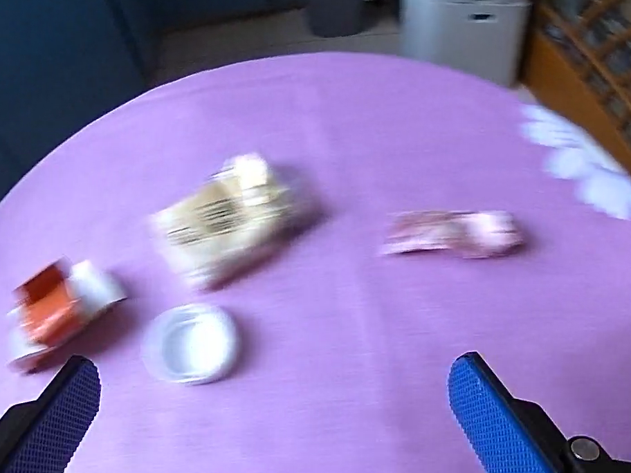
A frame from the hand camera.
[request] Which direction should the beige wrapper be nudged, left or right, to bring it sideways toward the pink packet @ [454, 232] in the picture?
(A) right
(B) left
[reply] (A)
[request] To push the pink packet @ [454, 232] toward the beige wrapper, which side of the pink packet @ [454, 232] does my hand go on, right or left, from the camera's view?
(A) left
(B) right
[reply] (B)
